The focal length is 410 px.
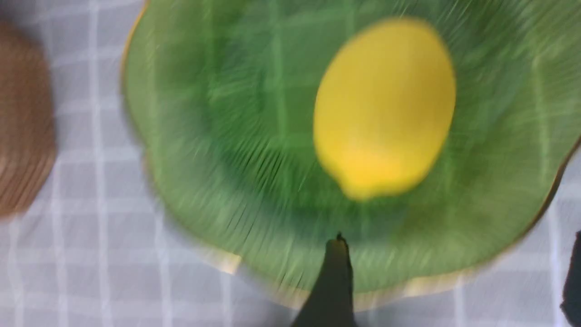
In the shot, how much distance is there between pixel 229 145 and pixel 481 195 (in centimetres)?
15.4

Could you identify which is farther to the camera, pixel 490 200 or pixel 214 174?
pixel 214 174

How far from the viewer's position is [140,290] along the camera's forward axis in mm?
295

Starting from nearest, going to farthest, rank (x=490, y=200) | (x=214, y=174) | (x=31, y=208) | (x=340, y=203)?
1. (x=490, y=200)
2. (x=340, y=203)
3. (x=214, y=174)
4. (x=31, y=208)

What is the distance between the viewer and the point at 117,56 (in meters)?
0.30

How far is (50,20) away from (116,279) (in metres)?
0.21

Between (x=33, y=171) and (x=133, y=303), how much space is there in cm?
12.5

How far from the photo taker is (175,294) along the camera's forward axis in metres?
0.29

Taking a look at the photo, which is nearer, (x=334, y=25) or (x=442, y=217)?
(x=442, y=217)

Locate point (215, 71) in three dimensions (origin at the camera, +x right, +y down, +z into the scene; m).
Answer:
(-0.056, -0.066, 0.273)

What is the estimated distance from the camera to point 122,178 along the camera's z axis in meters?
0.30

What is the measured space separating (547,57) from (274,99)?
0.15m

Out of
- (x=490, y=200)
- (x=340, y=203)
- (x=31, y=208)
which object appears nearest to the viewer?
(x=490, y=200)

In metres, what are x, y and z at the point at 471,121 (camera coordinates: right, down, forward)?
(0.092, -0.027, 0.222)

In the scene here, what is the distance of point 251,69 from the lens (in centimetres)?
26.6

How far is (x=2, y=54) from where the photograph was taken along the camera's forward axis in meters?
0.29

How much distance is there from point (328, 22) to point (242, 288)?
17.7cm

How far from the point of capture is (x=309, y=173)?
0.25 metres

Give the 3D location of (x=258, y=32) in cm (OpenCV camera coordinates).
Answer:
(-2.6, -8.9, 26.4)

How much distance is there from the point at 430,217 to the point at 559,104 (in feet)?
0.27

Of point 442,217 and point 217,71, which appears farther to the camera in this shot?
point 217,71

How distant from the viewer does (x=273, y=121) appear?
10.31 inches

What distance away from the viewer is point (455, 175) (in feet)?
0.74
